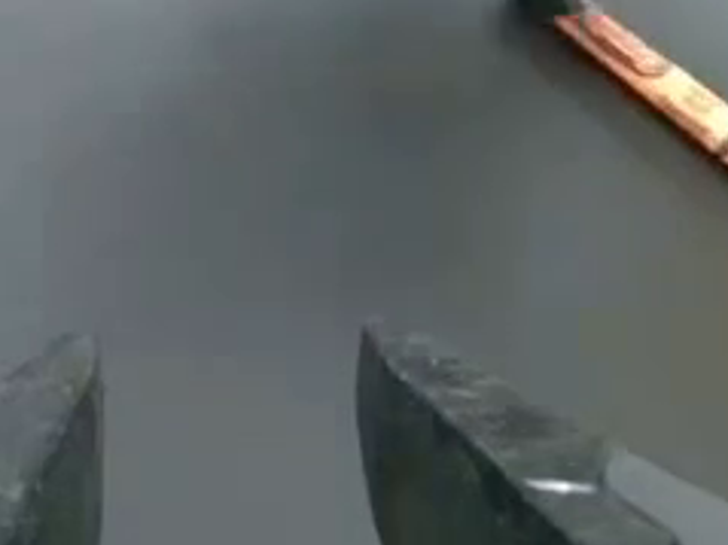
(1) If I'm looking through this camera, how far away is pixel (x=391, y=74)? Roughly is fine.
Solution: 0.25 meters
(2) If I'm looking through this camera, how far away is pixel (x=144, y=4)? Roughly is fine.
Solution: 0.25 meters
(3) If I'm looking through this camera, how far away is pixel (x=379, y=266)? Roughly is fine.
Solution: 0.21 meters
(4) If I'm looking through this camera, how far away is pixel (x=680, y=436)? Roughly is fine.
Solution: 0.20 meters
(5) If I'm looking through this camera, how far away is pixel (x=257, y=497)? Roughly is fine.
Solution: 0.18 meters
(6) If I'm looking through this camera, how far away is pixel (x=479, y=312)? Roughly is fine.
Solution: 0.21 meters
